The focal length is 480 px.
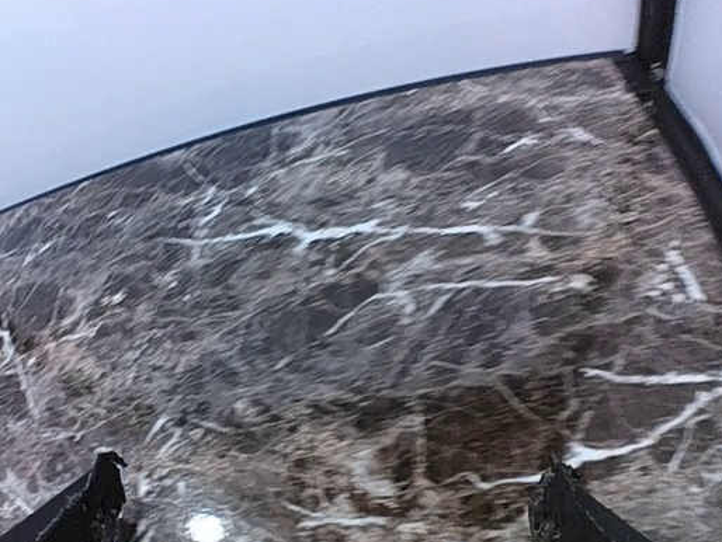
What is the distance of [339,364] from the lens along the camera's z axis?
0.940 ft

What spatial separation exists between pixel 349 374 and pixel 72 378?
0.232 meters

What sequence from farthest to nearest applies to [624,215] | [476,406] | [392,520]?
[624,215], [476,406], [392,520]

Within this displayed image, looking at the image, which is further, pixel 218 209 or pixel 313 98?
pixel 313 98

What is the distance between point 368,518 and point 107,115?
17.90 inches

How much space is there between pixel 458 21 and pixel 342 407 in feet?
1.097

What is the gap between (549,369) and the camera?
0.825 ft

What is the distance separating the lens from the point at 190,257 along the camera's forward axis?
36.7cm

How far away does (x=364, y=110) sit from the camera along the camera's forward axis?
41.0 cm

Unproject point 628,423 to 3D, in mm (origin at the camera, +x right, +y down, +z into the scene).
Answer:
(144, 81, 222)

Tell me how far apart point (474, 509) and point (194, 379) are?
0.196 m

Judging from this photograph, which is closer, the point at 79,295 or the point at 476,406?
the point at 476,406

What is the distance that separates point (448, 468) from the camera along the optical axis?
0.779 ft

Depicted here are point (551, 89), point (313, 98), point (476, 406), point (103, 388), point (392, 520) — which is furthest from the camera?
point (313, 98)

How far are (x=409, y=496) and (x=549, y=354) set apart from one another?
0.359 feet

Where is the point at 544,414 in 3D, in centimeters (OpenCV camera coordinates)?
(9.9, 7.7, 23.9)

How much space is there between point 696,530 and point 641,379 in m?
0.089

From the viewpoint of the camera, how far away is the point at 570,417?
0.767 feet

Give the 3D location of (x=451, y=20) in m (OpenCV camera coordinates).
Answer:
(0.083, -0.220, 0.382)

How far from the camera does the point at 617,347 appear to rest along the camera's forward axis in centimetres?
24.6

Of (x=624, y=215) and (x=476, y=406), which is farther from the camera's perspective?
(x=624, y=215)

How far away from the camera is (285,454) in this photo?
0.862 feet

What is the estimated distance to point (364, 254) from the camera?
1.068 feet
